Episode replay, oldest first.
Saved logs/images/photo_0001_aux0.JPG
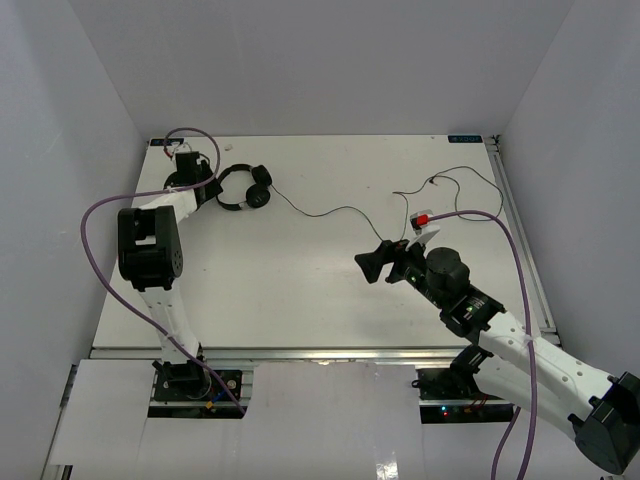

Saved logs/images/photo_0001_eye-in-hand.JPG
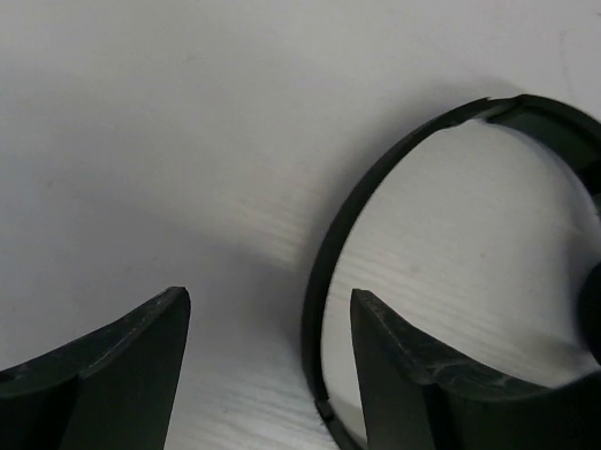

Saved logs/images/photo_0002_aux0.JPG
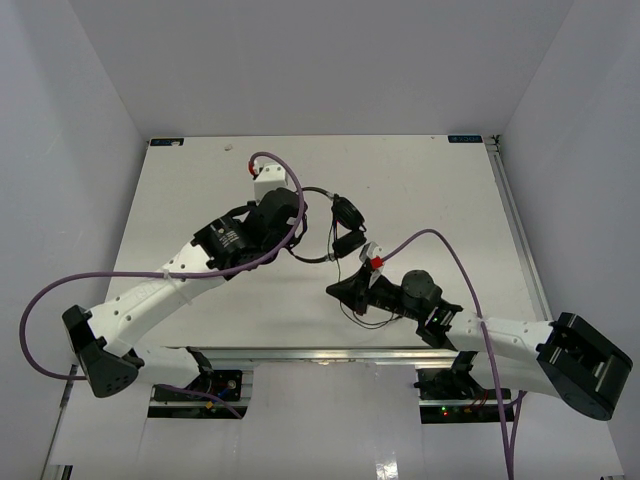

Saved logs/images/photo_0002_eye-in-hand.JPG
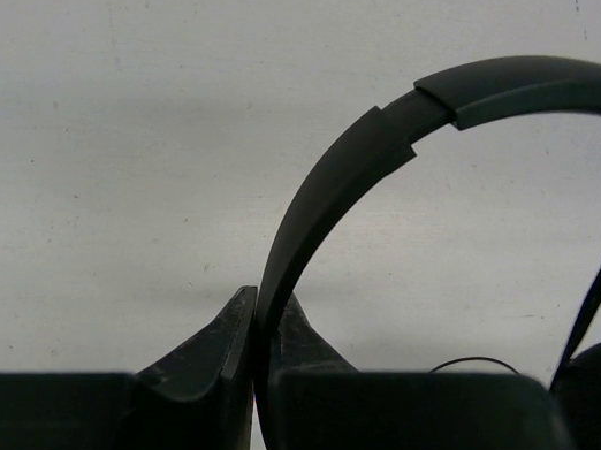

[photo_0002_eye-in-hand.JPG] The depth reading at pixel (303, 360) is 0.085 metres.
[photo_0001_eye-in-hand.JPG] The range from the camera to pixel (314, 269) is 0.179 metres.
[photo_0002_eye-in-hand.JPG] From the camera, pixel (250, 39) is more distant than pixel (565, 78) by 0.332 metres.
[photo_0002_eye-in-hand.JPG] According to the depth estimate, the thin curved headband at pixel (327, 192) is 0.095 metres from the camera.
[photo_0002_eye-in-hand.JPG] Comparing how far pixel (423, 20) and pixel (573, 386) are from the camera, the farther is pixel (423, 20).
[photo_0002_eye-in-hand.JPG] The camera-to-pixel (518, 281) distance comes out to 0.429 metres.
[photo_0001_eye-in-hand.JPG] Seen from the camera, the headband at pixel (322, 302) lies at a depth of 0.177 metres.
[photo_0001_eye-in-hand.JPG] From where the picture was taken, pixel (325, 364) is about 0.181 metres away.
